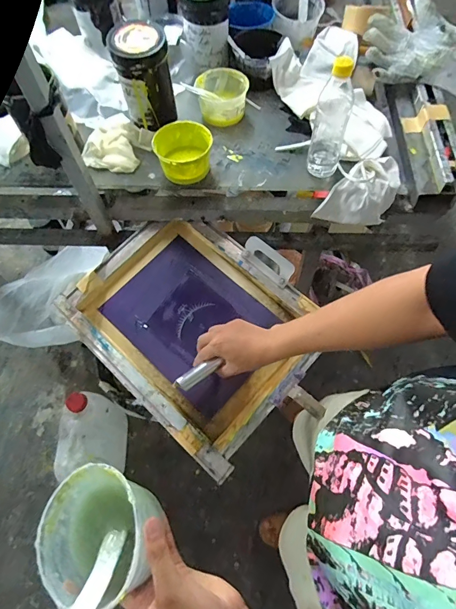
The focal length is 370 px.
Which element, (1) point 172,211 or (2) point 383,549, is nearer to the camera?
(2) point 383,549

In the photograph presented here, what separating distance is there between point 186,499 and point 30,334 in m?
0.769

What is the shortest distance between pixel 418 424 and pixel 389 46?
916mm

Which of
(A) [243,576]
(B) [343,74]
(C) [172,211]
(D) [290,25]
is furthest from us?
(A) [243,576]

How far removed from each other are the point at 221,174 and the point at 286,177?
137 mm

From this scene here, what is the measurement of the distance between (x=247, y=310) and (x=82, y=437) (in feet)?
2.165

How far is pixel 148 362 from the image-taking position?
30.29 inches

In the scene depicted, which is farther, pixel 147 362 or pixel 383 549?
pixel 147 362

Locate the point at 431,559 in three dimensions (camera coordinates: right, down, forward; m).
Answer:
(0.136, 0.171, 0.250)

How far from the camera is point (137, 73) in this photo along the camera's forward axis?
0.718 meters

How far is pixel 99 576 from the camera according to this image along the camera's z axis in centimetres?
35.0

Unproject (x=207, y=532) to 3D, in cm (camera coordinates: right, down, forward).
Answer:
(-6.7, 74.5, 121.9)

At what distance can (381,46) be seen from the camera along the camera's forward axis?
86.7 cm

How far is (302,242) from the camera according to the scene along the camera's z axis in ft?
2.789

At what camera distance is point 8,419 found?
1444 mm

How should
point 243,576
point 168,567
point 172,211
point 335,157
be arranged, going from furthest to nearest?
point 243,576 → point 172,211 → point 335,157 → point 168,567

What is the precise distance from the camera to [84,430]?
1.107 m

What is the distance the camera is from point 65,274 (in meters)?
1.259

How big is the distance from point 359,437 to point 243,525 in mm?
1048

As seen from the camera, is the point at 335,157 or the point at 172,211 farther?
the point at 172,211

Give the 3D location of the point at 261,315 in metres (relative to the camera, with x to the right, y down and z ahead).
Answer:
(0.072, 0.023, 0.795)

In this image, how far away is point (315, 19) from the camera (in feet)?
3.254

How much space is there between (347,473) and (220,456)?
365mm
